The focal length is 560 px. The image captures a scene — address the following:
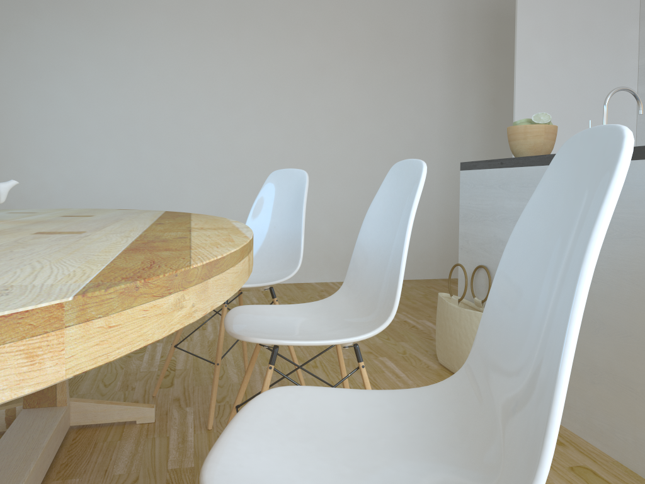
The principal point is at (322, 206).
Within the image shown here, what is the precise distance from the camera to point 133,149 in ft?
14.6

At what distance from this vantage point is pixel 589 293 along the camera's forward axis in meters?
1.81

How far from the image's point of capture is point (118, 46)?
441 centimetres

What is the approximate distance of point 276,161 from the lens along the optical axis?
4.73m

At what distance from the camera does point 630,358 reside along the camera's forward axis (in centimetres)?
164

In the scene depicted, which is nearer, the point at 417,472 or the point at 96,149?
the point at 417,472

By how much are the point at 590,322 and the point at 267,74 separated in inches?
138

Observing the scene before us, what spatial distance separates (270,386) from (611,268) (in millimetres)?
1095

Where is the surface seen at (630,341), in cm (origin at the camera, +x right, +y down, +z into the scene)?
(91, 40, 164)

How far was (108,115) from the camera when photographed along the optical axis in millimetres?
4407

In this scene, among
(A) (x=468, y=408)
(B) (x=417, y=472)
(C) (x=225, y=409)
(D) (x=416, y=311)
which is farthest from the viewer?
(D) (x=416, y=311)

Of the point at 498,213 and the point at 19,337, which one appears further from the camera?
the point at 498,213

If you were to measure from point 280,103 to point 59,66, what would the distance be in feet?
5.71

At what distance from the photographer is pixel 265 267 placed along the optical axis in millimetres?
2300

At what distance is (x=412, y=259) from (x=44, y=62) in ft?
11.3

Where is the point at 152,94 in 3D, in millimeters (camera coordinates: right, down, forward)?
(-1369, -904, 4479)

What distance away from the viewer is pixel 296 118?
4.75 metres

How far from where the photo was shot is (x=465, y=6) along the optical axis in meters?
5.07

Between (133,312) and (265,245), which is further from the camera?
(265,245)

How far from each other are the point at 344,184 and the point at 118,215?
3241mm

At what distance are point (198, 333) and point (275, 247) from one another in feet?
3.60

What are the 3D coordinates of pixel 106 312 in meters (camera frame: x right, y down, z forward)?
(-0.19, 0.09, 0.50)

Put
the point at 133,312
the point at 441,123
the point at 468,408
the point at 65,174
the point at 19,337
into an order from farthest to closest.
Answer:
the point at 441,123, the point at 65,174, the point at 468,408, the point at 133,312, the point at 19,337
